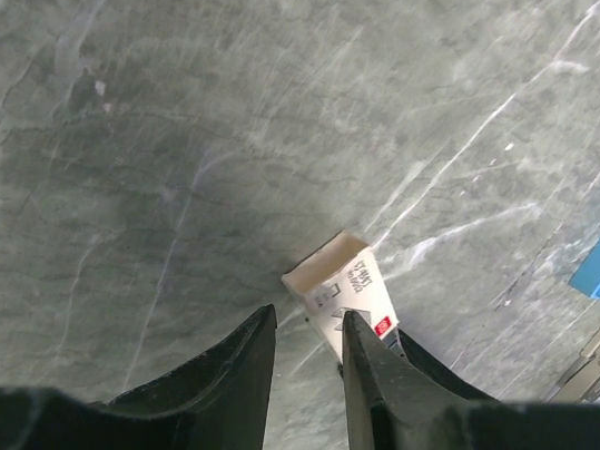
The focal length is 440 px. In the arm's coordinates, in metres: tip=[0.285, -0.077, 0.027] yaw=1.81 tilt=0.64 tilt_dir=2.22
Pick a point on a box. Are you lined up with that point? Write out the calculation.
Box: at (338, 280)
Where the gripper would land if lowered straight down: (297, 304)
Error right in the picture: about 0.016 m
Error up in the picture: about 0.006 m
Picture right, in the arm's axes = (cos(yaw), sin(yaw)) = (cos(1.81), sin(1.81)) = (-0.237, 0.972)
Picture up, in the arm's axes = (-sin(yaw), cos(yaw)) = (-0.972, -0.237)
Move = error right * picture right + error up * picture up = 0.016 * (-0.237, 0.972) + 0.006 * (-0.972, -0.237) = (-0.010, 0.014) m
Target = tip + move = (0.285, -0.077) + (-0.010, 0.014) = (0.275, -0.063) m
Distance to move = sqrt((-0.010)^2 + 0.014^2) = 0.017 m
Lined up (within 0.02 m)? 0.017 < 0.02, so yes
